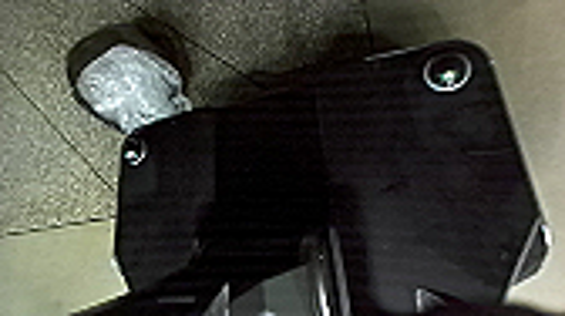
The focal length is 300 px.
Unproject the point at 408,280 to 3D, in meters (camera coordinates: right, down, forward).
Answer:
(0.154, 0.150, 0.370)

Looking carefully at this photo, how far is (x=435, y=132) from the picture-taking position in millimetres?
401

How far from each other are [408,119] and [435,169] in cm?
7.8

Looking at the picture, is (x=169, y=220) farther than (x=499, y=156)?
Yes

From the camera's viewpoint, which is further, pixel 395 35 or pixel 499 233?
pixel 395 35

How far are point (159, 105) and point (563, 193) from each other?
2.898 feet

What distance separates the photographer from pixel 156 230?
0.55 m

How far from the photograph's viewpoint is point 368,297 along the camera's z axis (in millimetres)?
378

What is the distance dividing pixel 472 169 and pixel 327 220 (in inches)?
7.52

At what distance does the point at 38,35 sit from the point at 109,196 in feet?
1.93

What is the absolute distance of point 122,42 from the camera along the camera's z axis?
67.6cm

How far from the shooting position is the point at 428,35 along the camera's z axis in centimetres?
65.1

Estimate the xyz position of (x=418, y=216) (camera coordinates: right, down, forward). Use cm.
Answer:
(17.3, 7.5, 38.5)

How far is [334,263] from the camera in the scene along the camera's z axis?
1.233 feet

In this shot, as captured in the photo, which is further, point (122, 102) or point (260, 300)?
point (122, 102)

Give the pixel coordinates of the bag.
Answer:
[129, 85]

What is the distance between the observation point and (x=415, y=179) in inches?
15.65

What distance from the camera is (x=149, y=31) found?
2.883ft
